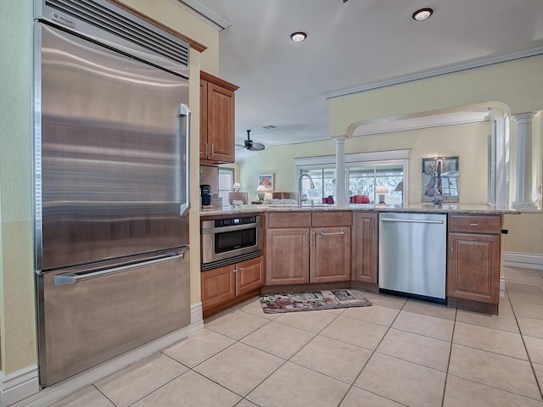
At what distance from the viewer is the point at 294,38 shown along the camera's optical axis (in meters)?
2.84

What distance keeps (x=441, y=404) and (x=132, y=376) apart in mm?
1729

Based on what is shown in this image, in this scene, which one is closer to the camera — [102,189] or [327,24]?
[102,189]

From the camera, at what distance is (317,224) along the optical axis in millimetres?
3188

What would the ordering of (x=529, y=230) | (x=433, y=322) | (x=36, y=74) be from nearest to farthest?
(x=36, y=74)
(x=433, y=322)
(x=529, y=230)

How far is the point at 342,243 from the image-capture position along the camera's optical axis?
10.8 feet

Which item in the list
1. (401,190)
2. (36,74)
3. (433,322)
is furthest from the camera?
(401,190)

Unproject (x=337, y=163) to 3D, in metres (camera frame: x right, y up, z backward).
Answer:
(1.00, 0.61, -4.34)

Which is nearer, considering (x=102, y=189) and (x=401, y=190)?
(x=102, y=189)

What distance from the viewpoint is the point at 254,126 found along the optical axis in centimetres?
675

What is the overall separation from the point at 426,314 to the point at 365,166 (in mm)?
5272

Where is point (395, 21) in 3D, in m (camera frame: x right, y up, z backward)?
(1.12, 1.64, -2.57)

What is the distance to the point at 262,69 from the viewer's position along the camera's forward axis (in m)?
3.59

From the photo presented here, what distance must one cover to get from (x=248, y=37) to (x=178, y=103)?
129 centimetres

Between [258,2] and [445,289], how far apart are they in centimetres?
312

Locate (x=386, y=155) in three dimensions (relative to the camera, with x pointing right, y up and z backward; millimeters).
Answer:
(2772, 1156, -6879)

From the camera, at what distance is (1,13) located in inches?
55.3

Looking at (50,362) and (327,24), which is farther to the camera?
(327,24)

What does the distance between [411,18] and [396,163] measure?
466 cm

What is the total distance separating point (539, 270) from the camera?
419 centimetres

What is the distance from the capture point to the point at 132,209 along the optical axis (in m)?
1.80

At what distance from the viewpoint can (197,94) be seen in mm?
2297

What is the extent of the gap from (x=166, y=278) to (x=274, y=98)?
3589 mm
